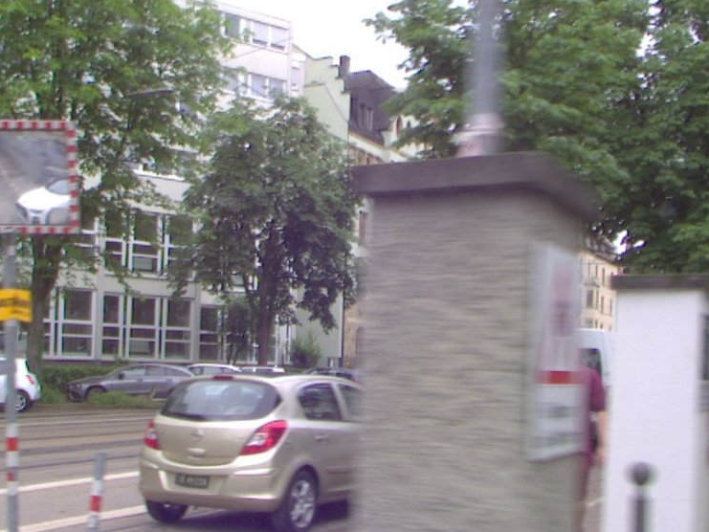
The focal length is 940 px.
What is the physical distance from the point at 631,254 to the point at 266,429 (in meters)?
26.2

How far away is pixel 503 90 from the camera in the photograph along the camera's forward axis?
8.60ft

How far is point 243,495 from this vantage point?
8165 millimetres

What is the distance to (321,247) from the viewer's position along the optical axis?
38.2 m

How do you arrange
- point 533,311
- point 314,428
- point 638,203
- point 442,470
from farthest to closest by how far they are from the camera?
point 638,203 → point 314,428 → point 442,470 → point 533,311

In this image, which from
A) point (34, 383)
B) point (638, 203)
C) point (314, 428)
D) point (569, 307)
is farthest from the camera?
point (638, 203)

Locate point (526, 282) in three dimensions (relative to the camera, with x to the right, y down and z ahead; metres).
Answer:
(0.41, 0.04, 2.28)

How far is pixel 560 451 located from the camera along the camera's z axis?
2.36 meters

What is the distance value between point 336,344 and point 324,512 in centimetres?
4733

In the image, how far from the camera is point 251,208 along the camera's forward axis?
3598 cm

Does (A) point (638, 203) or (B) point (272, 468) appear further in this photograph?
(A) point (638, 203)

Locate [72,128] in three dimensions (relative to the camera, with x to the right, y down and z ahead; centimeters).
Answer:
(-187, -86, 623)

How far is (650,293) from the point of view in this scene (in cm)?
507

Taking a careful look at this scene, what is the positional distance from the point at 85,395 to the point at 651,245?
18.2 m

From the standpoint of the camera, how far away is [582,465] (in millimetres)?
2561

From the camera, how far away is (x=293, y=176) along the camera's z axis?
123 feet

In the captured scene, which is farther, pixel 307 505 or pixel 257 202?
pixel 257 202

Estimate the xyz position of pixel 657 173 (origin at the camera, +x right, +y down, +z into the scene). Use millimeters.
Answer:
(10188, -2936, 32544)

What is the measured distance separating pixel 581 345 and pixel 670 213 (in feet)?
93.1

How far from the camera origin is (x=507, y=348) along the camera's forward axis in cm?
227

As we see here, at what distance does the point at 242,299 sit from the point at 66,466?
1333 inches

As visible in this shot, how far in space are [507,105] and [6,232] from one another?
4.60 meters

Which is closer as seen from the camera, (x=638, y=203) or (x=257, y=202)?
(x=638, y=203)
